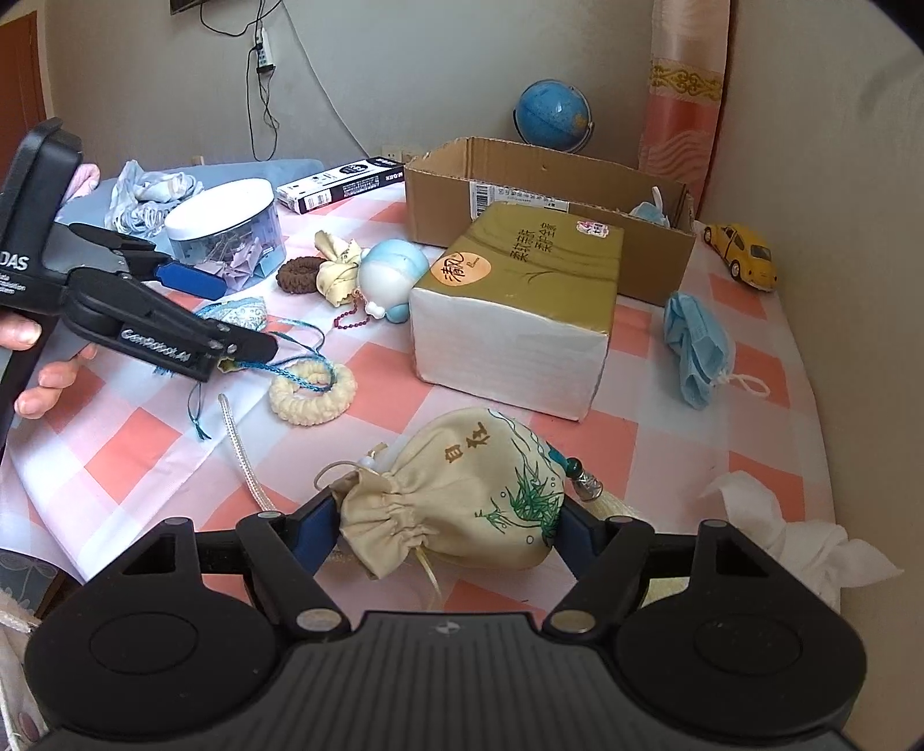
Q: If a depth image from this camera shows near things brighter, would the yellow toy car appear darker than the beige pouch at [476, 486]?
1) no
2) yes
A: 2
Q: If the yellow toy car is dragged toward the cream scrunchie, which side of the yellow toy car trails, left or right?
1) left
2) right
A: 2
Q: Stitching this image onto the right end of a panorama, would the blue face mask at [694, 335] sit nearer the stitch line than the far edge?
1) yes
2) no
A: 2
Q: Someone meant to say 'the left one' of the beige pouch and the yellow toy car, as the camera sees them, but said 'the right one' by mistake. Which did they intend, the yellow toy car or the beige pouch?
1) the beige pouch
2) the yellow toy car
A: 1
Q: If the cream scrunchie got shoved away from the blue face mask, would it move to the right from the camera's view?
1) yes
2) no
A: 2
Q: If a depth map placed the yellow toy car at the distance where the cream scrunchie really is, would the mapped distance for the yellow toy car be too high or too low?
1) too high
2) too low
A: 2
